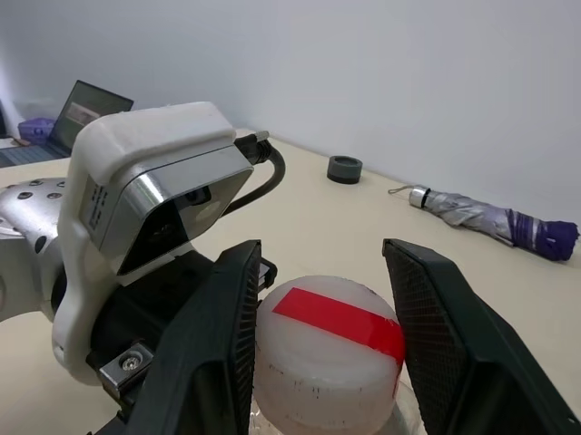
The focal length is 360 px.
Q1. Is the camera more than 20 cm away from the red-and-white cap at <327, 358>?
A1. no

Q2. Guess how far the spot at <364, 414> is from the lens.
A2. 7.9 cm

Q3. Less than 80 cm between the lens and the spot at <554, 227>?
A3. yes

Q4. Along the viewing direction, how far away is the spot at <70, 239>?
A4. 11.7 cm

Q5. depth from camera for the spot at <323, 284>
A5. 10.1 cm

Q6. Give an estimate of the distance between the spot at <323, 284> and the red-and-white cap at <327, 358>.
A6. 2.4 cm

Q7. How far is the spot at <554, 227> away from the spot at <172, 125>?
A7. 57.1 cm

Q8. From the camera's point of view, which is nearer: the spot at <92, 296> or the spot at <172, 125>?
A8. the spot at <172, 125>

